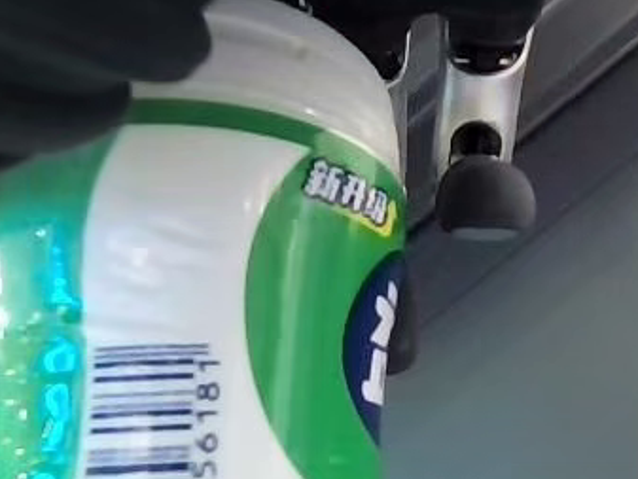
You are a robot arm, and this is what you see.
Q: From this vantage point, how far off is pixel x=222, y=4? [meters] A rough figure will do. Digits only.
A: 0.07
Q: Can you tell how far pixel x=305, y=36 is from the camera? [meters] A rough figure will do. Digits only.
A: 0.07
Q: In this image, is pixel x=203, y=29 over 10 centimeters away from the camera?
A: No
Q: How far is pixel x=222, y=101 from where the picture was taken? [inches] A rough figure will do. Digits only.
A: 3
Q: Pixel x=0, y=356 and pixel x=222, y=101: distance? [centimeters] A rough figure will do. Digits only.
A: 3
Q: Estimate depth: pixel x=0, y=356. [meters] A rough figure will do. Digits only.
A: 0.06
